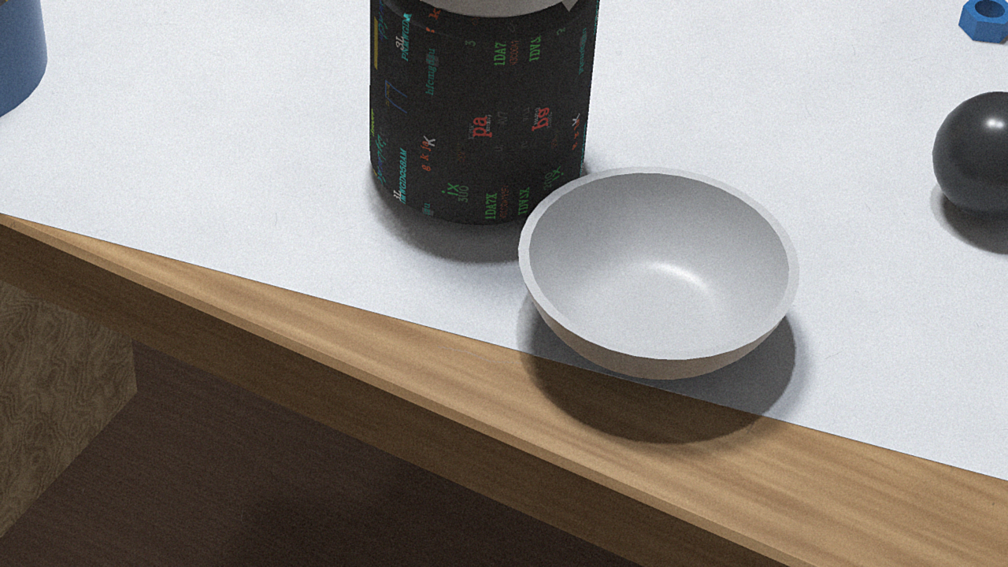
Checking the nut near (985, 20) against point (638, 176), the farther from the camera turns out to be the nut near (985, 20).
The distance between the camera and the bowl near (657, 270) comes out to 597 mm.
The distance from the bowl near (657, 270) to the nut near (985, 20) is 174 mm.
